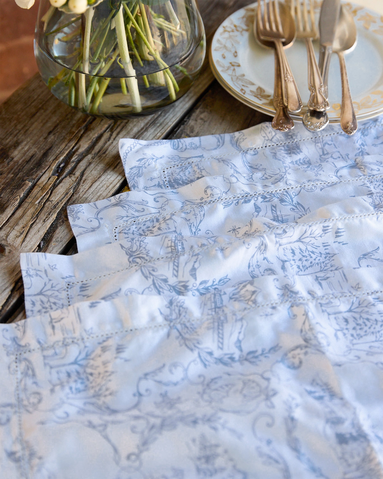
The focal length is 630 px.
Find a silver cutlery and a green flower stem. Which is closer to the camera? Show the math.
Silver cutlery: pixel (342, 48), depth ≈ 67.0 cm
Green flower stem: pixel (127, 62), depth ≈ 56.7 cm
Depths: 56.7 < 67.0
Answer: green flower stem
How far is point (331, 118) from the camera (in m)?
0.621
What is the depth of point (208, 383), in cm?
47.0
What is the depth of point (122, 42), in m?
0.554
